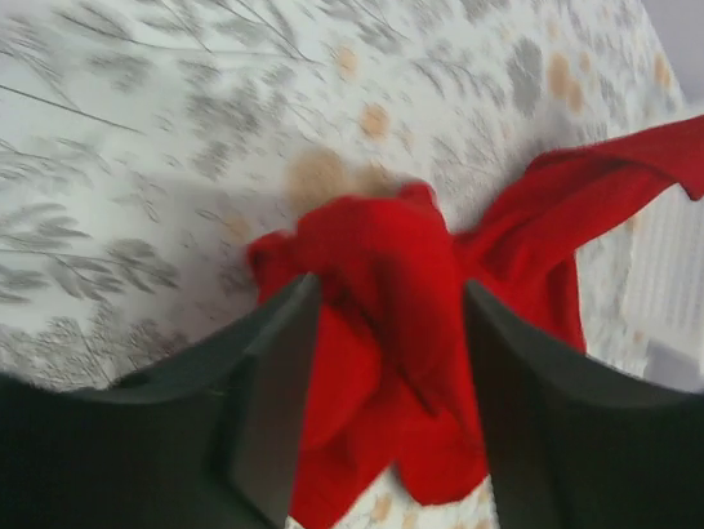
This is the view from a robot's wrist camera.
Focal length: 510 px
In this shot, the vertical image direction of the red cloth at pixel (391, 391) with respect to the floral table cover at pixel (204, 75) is down.
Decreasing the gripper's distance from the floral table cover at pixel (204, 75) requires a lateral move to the left.
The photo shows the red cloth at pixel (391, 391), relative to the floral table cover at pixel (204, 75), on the right.
